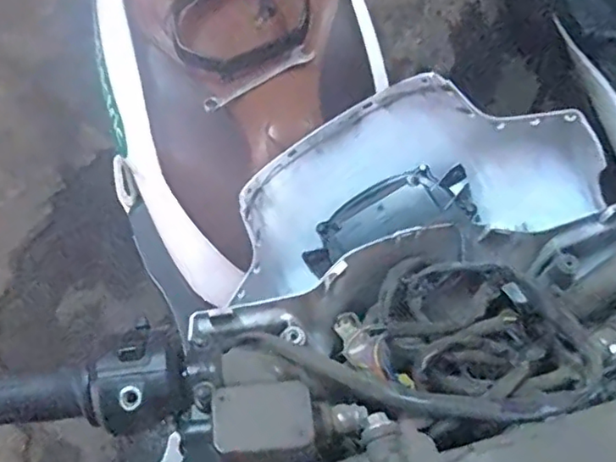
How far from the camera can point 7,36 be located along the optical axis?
1.725 metres

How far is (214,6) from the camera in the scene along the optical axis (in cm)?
80.8

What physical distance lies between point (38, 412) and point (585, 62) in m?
1.268

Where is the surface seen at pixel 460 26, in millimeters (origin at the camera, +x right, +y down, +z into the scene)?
(443, -601, 1843)

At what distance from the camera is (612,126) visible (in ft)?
4.179

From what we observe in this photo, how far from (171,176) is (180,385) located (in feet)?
1.624

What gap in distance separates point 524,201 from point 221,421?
0.369m

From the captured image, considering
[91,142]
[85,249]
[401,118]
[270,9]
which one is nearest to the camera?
[401,118]

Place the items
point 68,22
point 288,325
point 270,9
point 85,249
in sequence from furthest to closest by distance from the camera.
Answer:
point 68,22, point 85,249, point 270,9, point 288,325

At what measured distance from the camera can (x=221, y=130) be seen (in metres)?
0.780

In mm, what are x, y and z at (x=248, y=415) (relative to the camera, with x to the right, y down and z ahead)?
(-32, 100, 323)

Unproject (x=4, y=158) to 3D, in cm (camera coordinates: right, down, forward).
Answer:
(-82.4, -19.7, 156.6)

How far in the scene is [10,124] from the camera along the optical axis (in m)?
1.632

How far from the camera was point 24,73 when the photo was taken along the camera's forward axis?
1.688 metres

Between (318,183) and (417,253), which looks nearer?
(417,253)

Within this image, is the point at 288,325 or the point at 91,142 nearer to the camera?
the point at 288,325

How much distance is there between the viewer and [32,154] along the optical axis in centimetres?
157.5

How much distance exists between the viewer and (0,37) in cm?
172.2

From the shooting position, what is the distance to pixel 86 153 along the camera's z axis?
1575 millimetres

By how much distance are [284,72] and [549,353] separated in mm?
507

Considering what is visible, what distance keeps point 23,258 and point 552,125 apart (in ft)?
4.134

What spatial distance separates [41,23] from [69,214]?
0.664 meters

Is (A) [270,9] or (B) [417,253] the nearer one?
(B) [417,253]
